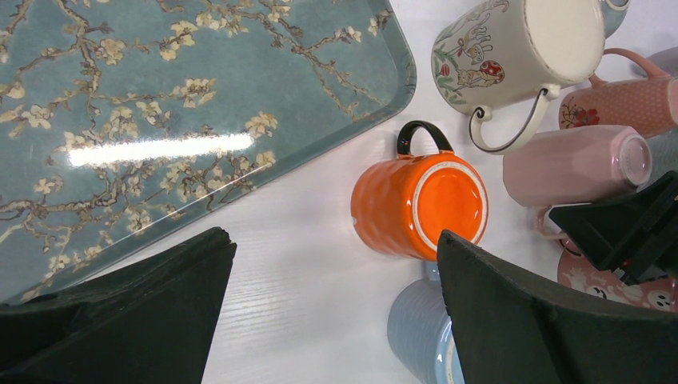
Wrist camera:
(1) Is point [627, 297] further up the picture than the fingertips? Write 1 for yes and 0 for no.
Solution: 0
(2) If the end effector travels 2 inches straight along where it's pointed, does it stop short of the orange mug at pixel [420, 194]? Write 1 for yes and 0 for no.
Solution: 1
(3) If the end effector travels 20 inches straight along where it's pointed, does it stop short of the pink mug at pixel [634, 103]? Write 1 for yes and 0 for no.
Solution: 0
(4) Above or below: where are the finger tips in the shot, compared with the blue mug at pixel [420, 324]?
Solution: above
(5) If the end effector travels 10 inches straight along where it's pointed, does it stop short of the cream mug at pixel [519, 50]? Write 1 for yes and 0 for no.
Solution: 0
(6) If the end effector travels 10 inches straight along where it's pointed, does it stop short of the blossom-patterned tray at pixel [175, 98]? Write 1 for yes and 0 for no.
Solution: 0
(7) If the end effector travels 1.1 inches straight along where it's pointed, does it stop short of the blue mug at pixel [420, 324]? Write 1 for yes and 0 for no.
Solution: 0
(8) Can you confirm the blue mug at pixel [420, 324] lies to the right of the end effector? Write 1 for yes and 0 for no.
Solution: 1
